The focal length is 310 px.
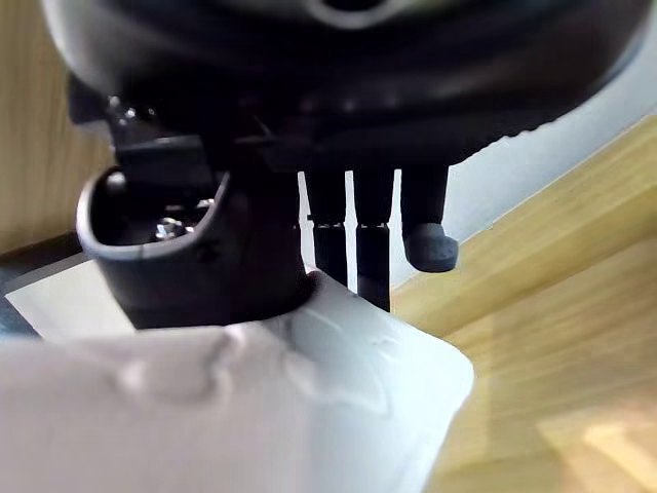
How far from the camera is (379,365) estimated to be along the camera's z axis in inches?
2.59

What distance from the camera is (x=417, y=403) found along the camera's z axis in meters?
0.068

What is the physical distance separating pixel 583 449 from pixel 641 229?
125 millimetres

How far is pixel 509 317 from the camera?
0.230 metres

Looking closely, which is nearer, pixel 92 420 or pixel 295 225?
pixel 92 420

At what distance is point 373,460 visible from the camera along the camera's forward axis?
0.054m

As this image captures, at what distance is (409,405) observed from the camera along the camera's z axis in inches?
2.60

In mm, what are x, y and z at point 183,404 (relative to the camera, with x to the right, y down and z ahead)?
(-22, 22, 43)

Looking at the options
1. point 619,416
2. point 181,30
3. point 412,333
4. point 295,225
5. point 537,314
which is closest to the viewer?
point 181,30

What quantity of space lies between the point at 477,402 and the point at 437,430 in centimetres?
17.4

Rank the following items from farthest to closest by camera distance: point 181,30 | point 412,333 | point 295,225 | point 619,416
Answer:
point 619,416 > point 412,333 > point 295,225 > point 181,30

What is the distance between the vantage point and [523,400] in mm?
191

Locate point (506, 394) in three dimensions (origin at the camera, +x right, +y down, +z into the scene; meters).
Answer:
(0.112, 0.095, 0.204)

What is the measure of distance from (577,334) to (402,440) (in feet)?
0.637

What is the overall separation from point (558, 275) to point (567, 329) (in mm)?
35

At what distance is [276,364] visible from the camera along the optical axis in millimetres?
54

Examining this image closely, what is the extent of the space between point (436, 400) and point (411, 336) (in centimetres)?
1.6

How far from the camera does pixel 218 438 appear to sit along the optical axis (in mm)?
43

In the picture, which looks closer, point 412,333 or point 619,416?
point 412,333

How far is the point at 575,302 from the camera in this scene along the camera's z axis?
203 millimetres

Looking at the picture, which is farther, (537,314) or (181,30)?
(537,314)

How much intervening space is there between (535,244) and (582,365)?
2.99 inches

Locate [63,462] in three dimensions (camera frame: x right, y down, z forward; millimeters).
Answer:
(-30, 24, 33)
